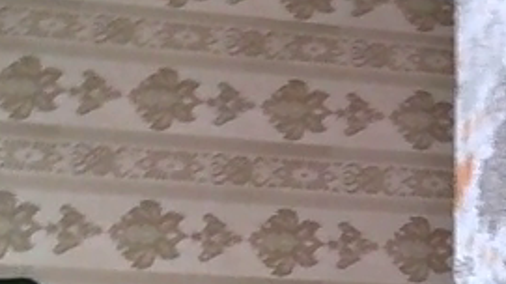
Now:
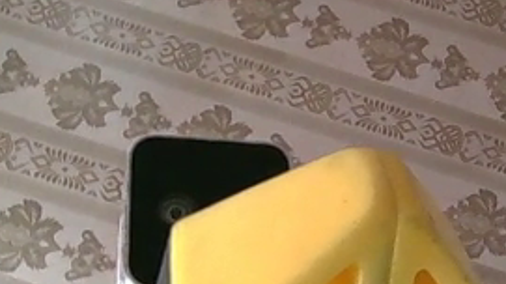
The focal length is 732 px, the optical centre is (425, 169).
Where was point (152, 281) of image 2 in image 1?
moved
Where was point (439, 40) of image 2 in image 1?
[209, 79]
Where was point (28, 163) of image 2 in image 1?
out of view
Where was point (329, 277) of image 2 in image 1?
moved
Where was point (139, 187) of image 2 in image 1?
moved
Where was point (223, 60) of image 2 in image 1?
out of view
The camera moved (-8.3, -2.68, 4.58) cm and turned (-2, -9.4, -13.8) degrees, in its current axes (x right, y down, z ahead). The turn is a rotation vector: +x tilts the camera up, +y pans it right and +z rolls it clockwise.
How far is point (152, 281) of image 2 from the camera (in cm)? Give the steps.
Same point in image 1: it moved, so can't triangulate
Depth ≈ 17.0 cm
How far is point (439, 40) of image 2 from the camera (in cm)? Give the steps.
Same point in image 1: (209, 79)
Lens distortion: small
Corrected for the turn = (209, 79) rotated by (2, 9.4, 13.8) degrees = (362, 23)
Shift in x = 362 − 439 = -77 px
Pixels from centre = 362 − 425 = -63 px
Depth = (focal length × move right − pixels from centre × move ahead) ÷ shift = (732 × (-8.3) − (-63) × 4.58) ÷ (-77) = (-6075.6 − (-288.54)) ÷ (-77) = -5787.06 ÷ (-77) = 75.2 cm
